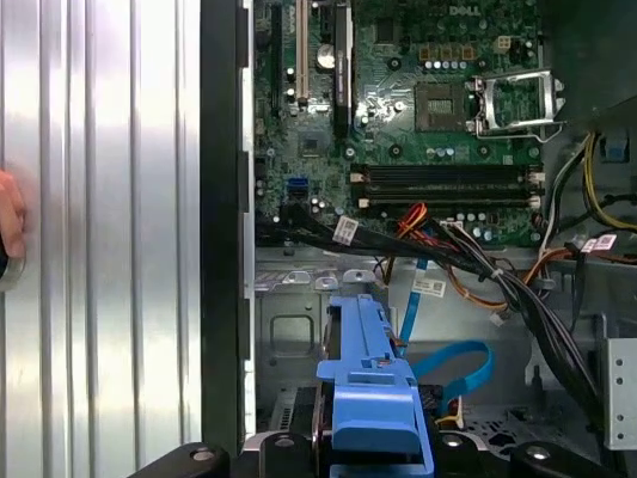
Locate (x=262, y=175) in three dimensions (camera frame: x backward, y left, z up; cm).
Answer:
(-39.4, 4.6, 5.3)

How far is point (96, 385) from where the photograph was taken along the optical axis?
422mm

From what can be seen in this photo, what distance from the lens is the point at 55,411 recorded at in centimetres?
42.1

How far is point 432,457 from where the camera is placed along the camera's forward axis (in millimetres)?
107

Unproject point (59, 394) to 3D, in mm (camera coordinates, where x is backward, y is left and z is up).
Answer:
(-421, 227, -137)

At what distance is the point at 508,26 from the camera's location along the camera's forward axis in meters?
0.399

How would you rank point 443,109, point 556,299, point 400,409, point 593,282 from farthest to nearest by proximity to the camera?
point 443,109, point 556,299, point 593,282, point 400,409

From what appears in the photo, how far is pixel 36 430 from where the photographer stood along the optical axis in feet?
1.381

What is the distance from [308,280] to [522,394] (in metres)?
0.269

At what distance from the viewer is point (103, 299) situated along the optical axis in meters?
0.421

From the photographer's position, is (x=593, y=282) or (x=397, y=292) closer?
(x=593, y=282)

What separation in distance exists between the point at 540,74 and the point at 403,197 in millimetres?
151

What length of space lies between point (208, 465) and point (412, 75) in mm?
366

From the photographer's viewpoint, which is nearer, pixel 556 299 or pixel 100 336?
pixel 556 299

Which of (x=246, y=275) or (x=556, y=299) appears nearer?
(x=246, y=275)

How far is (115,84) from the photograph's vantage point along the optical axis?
1.372 ft

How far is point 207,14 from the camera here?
241 millimetres

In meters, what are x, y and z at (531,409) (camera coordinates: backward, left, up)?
(-0.414, -0.187, -0.150)

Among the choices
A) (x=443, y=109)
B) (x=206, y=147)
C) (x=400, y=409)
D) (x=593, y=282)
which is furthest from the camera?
(x=443, y=109)

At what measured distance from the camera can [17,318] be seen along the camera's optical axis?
420 mm

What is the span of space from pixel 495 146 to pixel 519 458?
1.105 feet

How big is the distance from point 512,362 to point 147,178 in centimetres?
36.1

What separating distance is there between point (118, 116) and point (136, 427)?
0.275m
